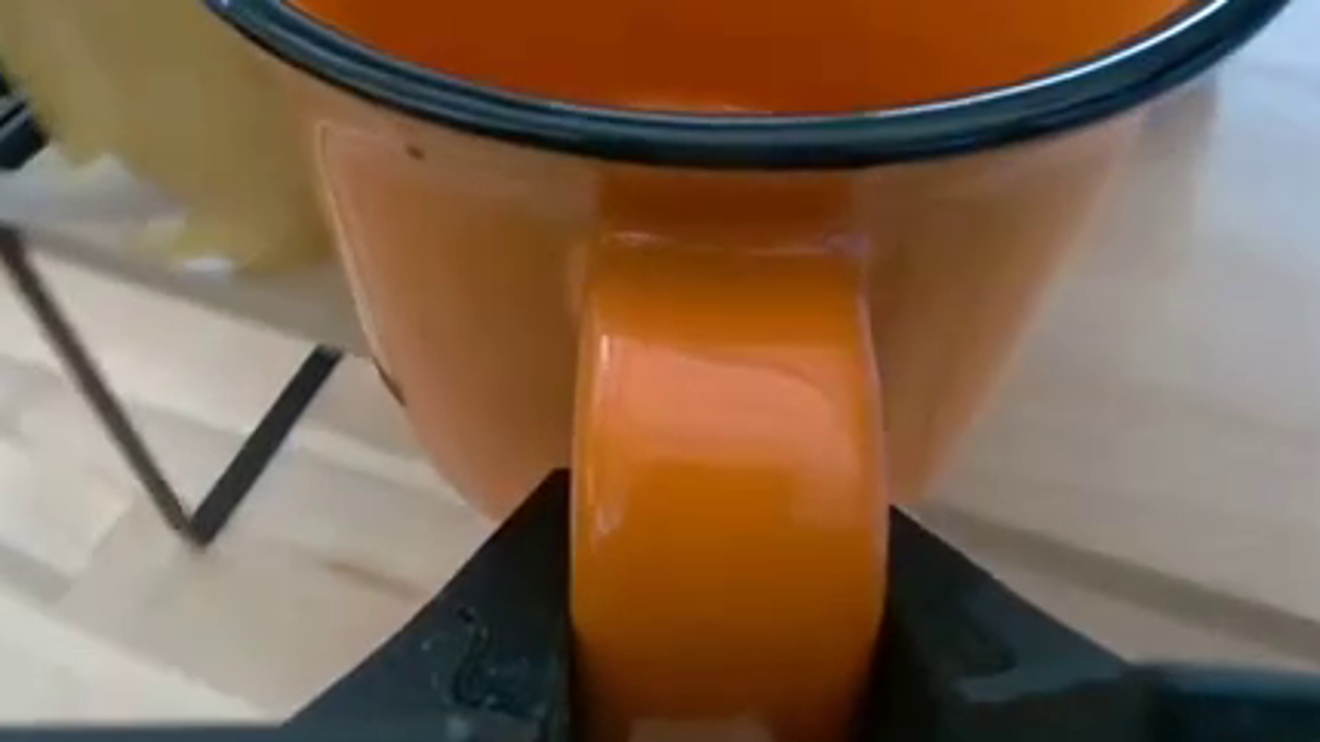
how wide is the handle at (730, 420), more than 43 mm? Yes or no?
no
What is the longest dimension of the handle at (730, 420)? No need to be exact. Tell me briefly.
Around 39 mm, longest side.
Which of the two, the orange mug or the handle at (730, 420), is further from the camera? Tell me briefly.
The orange mug lies farther out.
